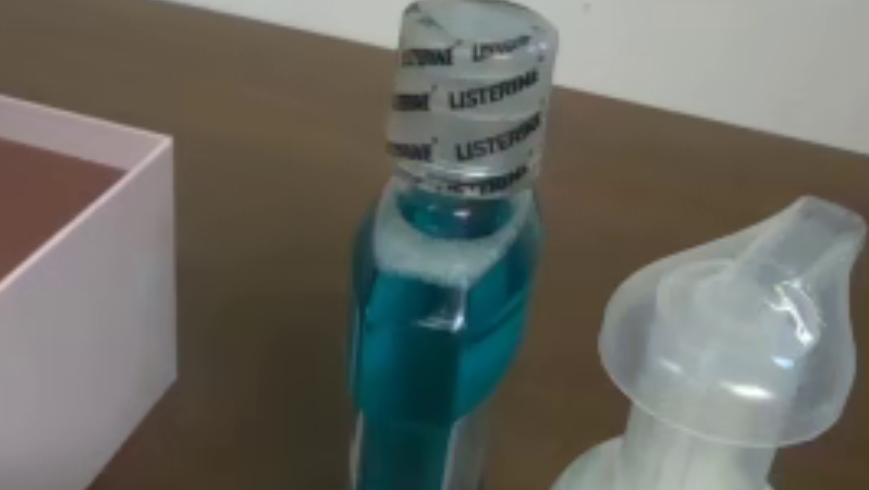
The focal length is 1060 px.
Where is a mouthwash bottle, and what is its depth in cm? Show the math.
Position in the image: (452, 233)
Opposite edges: (353, 341), (504, 369)
Apparent size = √((504 − 353)² + (369 − 341)²) = 154 px
Actual size ≈ 3.1 cm
Distance from the camera = focal length × actual size ÷ apparent size = 1060 × 3.1 ÷ 154 = 21.3 cm
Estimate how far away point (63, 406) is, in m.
0.29
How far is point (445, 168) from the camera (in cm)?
20.7
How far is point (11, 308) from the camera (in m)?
0.25
